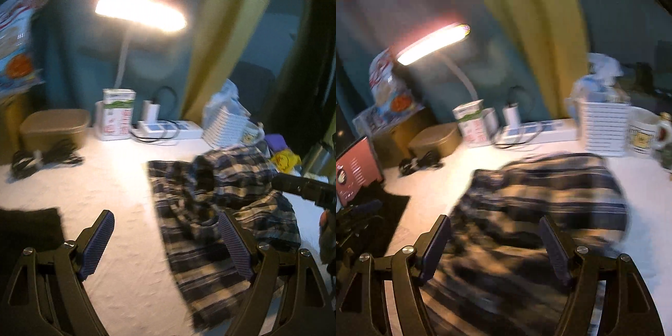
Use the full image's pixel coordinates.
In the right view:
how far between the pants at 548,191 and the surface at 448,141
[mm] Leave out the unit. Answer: 335
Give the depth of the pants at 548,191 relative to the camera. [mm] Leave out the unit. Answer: 165
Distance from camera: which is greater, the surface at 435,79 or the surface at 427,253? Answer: surface at 435,79
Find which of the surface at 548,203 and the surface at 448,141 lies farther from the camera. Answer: surface at 448,141
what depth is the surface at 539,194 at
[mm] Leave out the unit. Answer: 167
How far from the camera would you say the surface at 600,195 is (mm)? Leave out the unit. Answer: 137
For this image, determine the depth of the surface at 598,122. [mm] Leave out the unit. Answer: 250
